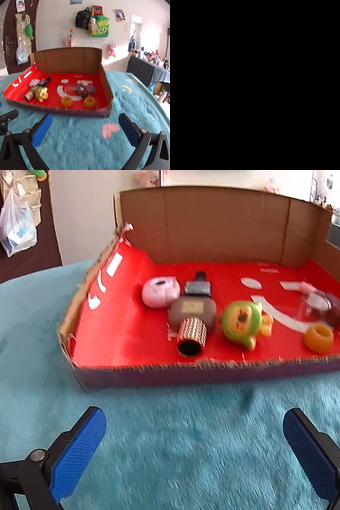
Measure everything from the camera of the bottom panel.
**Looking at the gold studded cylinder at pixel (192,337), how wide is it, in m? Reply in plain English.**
Somewhere near 0.026 meters.

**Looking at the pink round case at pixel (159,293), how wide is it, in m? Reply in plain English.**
Somewhere near 0.046 meters.

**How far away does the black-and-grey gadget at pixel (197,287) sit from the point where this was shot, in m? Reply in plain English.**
0.252 meters.

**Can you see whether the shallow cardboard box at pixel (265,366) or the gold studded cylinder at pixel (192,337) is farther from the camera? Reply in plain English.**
That would be the gold studded cylinder.

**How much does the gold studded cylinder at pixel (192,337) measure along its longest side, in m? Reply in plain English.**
It measures roughly 0.037 meters.

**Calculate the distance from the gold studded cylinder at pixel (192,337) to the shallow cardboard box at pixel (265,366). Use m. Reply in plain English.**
0.067 meters

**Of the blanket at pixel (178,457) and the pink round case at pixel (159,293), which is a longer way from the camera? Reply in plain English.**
The pink round case is farther.

